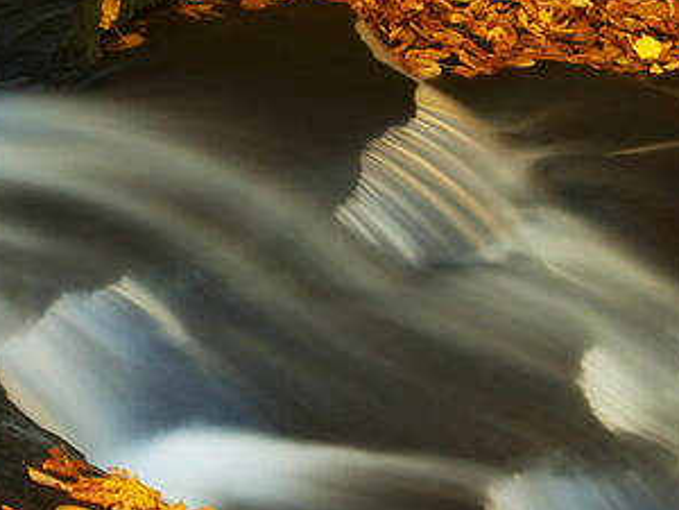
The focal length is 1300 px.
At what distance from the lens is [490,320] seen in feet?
17.4

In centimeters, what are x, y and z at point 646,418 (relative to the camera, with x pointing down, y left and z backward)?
(64, -120, -499)

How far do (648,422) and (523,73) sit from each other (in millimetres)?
2777

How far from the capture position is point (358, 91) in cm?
629

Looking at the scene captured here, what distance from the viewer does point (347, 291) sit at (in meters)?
5.27

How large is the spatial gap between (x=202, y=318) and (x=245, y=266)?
375 mm

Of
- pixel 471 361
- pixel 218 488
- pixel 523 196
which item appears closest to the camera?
pixel 218 488

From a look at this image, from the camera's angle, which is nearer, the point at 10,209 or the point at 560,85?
the point at 10,209

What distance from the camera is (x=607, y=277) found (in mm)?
5618

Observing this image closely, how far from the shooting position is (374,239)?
218 inches

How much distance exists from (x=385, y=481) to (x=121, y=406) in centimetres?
94

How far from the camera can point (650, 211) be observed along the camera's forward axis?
19.6ft

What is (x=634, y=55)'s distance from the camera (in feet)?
25.7

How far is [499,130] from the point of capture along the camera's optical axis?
21.4 feet

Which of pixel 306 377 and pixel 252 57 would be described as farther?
pixel 252 57

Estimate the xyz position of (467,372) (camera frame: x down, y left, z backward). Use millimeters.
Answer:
(457, -496, -5009)

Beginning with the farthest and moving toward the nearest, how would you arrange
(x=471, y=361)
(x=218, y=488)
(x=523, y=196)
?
1. (x=523, y=196)
2. (x=471, y=361)
3. (x=218, y=488)

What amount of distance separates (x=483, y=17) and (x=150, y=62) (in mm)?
2379

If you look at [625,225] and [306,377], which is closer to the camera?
[306,377]

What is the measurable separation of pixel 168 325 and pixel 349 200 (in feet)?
3.65

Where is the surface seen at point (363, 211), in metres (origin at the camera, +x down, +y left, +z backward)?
(-0.18, -0.10, -5.59)

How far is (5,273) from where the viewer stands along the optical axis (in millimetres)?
4791

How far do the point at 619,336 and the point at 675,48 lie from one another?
3.33 m
